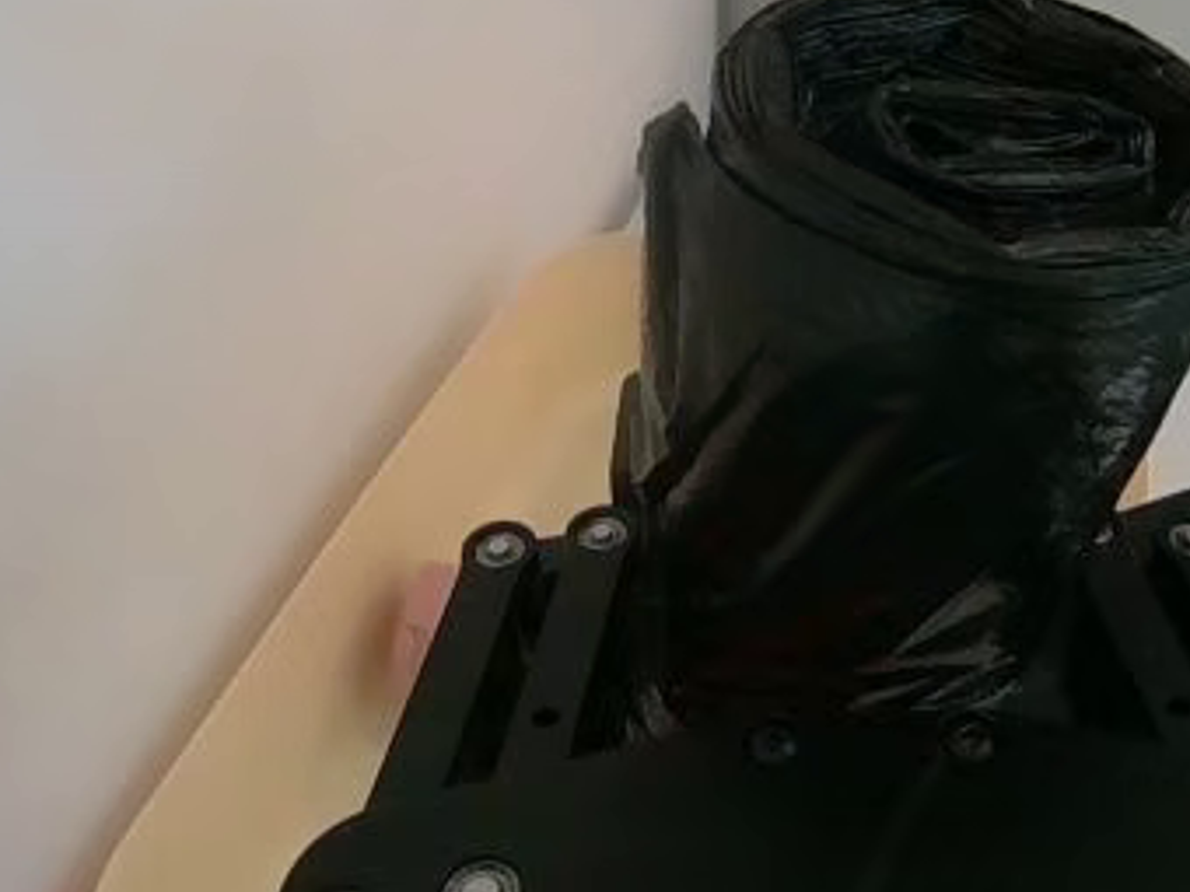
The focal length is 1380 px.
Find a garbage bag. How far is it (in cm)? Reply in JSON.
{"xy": [950, 243], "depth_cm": 11.4}
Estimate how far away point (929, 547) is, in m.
0.14
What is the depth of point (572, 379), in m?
0.57
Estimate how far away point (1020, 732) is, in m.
0.13
